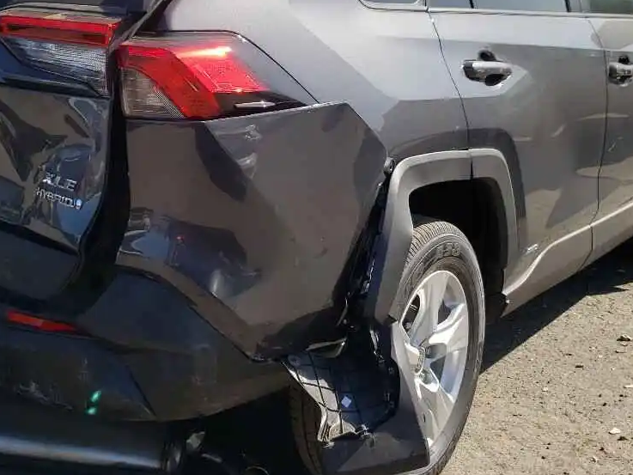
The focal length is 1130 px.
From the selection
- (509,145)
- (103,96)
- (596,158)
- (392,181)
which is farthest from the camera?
(596,158)

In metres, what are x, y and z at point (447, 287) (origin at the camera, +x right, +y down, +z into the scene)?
(0.40, 0.15, 3.54)

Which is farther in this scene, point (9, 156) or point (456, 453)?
point (456, 453)

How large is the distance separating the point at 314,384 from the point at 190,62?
3.02 ft

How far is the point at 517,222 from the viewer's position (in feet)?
12.7

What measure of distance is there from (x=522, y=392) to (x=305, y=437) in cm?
152

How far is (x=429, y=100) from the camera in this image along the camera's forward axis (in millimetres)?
3239

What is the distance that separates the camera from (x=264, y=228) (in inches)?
108

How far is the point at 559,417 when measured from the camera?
4.23 m

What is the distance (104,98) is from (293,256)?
0.62 meters

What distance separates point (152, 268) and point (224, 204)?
0.23m

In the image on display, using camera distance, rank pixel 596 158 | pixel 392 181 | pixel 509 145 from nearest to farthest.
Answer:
pixel 392 181 → pixel 509 145 → pixel 596 158

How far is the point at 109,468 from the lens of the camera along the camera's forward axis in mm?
3012

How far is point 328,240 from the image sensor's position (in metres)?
2.92

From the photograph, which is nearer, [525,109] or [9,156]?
[9,156]

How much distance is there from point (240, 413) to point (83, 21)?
187 cm

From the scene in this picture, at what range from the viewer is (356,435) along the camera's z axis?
3108 mm

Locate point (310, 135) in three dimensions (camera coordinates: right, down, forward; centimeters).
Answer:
(-2, -25, 282)

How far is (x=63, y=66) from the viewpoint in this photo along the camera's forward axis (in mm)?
2592

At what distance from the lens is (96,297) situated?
8.79ft

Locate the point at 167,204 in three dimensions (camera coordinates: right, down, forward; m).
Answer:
(-0.35, -0.08, 2.63)

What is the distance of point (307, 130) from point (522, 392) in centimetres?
199
